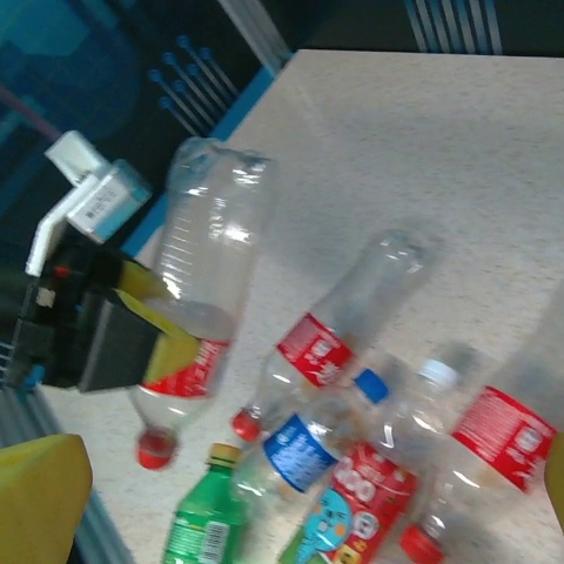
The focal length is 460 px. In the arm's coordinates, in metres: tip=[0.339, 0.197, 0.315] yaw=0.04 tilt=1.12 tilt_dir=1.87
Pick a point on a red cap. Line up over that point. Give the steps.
Red cap: pixel (416, 537)
Spot straight below the gripper: (517, 555)
Gap right in the picture ≈ -0.058 m
Gap up in the picture ≈ 0.010 m
Picture right, in the arm's axes = (cos(yaw), sin(yaw)) = (cos(0.04), sin(0.04)) = (0.999, 0.040)
Picture up, in the arm's axes = (-sin(yaw), cos(yaw)) = (-0.040, 0.999)
Move = gap right × picture right + gap up × picture up = -0.058 × (0.999, 0.040) + 0.010 × (-0.040, 0.999) = (-0.058, 0.008) m
Target = tip + move = (0.339, 0.197) + (-0.058, 0.008) = (0.281, 0.205) m
Length of the move = √((-0.058)² + 0.008²) = 0.059 m
Already lined up (within 0.02 m)? 0.059 ≥ 0.02, so no
